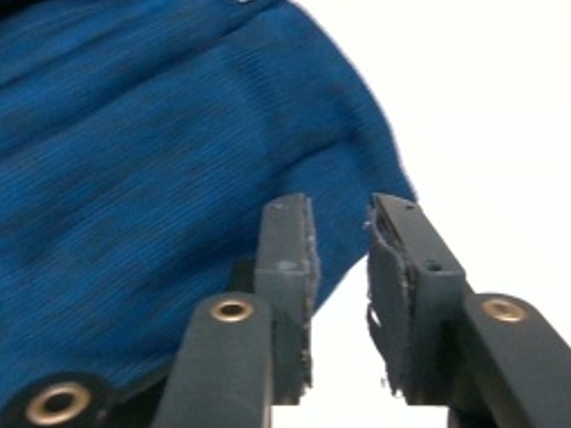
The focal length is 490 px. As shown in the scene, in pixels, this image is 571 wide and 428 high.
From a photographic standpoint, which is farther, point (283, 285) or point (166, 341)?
point (166, 341)

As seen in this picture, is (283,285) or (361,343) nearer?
(283,285)

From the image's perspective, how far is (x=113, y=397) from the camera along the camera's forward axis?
0.06 metres

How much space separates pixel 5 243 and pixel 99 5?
0.09m

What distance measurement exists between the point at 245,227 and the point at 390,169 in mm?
56

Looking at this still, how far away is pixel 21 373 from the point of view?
4.22 inches

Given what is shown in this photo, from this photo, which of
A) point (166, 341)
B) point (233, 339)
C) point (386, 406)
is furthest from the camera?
point (386, 406)

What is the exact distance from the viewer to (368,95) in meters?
0.17

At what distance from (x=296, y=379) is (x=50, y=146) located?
4.25 inches

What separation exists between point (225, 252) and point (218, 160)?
2.9 cm

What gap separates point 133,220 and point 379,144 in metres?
0.09

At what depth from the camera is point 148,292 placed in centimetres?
12.6

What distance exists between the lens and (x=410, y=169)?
173 mm

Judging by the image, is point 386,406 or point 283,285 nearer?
point 283,285

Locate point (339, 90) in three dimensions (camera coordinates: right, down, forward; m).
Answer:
(0.019, -0.044, 0.173)

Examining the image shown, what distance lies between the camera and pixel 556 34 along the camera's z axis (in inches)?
8.03

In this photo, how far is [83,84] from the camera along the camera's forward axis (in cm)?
15.4

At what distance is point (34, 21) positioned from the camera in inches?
6.55

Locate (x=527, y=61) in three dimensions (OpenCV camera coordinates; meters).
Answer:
(0.100, -0.063, 0.197)

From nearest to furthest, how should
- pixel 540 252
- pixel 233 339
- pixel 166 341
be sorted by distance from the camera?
pixel 233 339
pixel 166 341
pixel 540 252

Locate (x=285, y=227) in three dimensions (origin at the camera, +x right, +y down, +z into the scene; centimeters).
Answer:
(0.0, 0.3, 9.4)

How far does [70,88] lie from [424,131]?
0.400 ft

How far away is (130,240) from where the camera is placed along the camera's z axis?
141 mm
